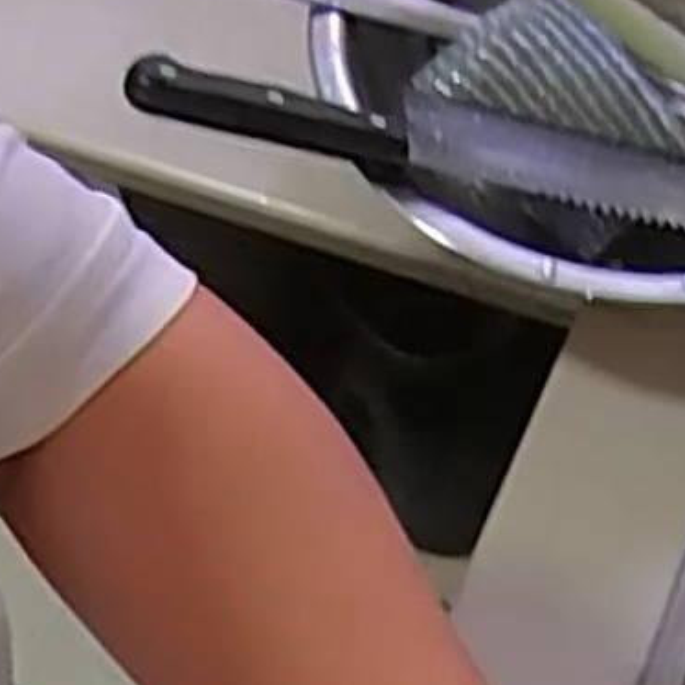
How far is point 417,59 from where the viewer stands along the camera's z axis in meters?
0.596

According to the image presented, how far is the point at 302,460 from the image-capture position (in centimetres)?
30.7

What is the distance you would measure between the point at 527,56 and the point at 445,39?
0.039 metres

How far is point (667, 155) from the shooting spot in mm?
600

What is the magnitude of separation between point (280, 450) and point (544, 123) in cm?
32.7

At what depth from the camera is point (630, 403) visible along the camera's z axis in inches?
21.67

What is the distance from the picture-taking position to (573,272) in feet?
1.606

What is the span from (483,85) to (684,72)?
9.8 cm

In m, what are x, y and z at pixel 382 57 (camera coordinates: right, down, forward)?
(0.020, -0.133, 0.598)

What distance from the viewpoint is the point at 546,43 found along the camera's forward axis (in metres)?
0.575

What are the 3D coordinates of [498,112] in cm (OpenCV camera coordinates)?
(7.4, -10.7, 58.8)

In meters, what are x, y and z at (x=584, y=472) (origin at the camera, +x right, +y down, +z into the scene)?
(0.108, 0.058, 0.544)

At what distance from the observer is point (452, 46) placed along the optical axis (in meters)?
0.581

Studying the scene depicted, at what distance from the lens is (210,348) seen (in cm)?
30.8

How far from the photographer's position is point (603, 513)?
54.0 cm
